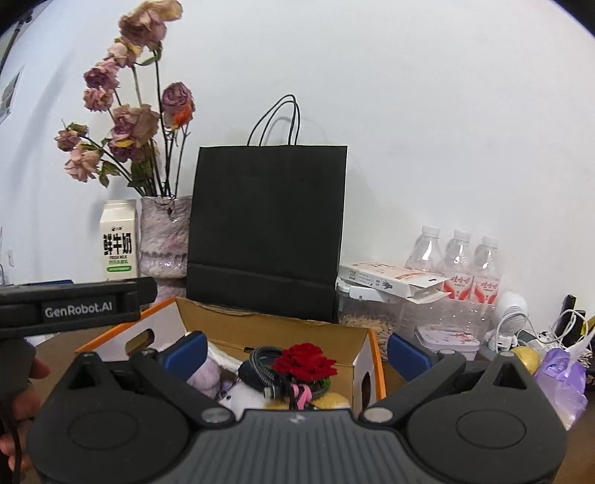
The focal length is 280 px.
The distance from the camera to the flat carton at <391, 279> is 36.8 cm.
The depth of the black coiled hose at <260, 367> is 25.5 cm.
The spot at pixel <137, 142> has a depth from the camera of 34.7 cm.
The distance between the camera and the small fan at <511, 317> comes out to 38.5 cm.
Comparing the spot at pixel <68, 261> and the spot at pixel <500, 343>, the more distant object is the spot at pixel <68, 261>.
From the lens, the spot at pixel <369, 157> is about 46.4 cm away.
